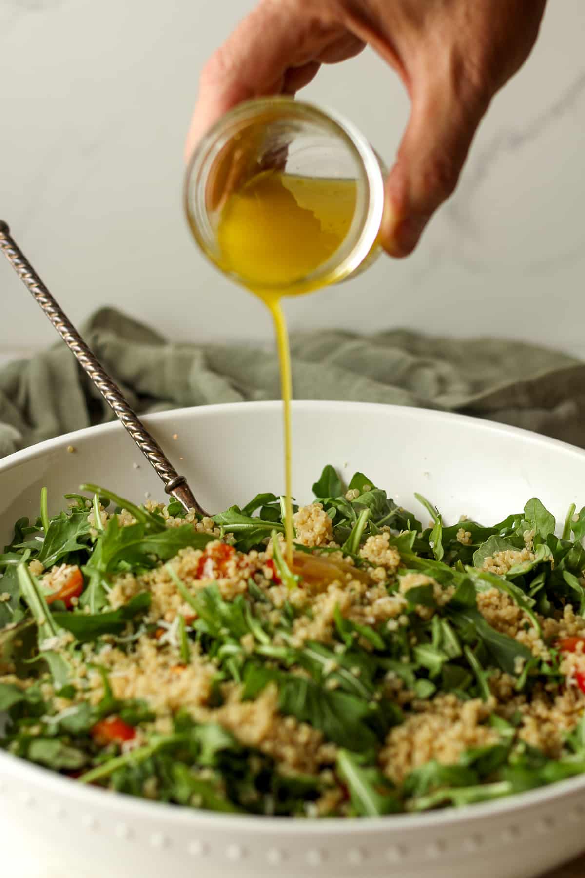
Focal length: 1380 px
Quick check: the jar rim near (364, 204) wider than 11 centimetres?
Answer: No.
Please work out how wide the clear glass jar near (295, 156) is.
Answer: 6.4 centimetres.
Report the point-to-point distance between the jar rim near (364, 204) and the clear glass jar near (295, 156).
Answer: 3.1 centimetres.
